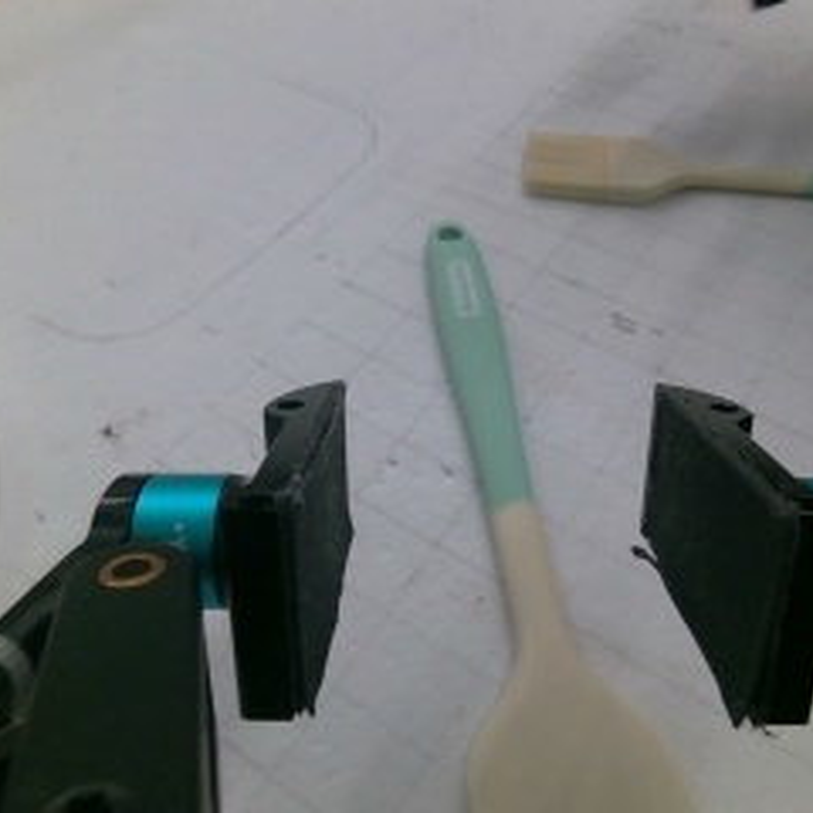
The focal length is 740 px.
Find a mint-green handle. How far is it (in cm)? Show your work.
Location: (459, 286)
Edges: (450, 371), (505, 357)
Apparent span = √((505 − 450)² + (371 − 357)²) = 57 px
Real span ≈ 1.6 cm
Distance = focal length × real span / apparent span = 740 × 1.6 / 57 = 20.8 cm
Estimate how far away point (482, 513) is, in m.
0.177
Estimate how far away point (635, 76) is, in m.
0.305
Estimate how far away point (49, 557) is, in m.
0.169
